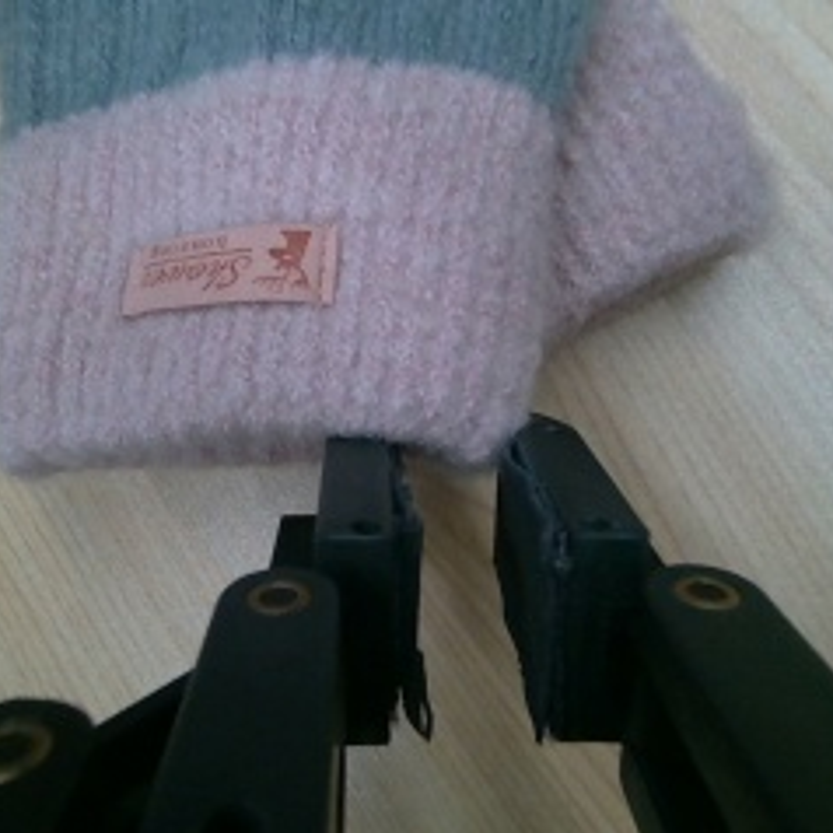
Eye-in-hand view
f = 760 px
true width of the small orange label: 1 cm
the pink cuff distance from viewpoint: 10 cm
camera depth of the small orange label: 10 cm
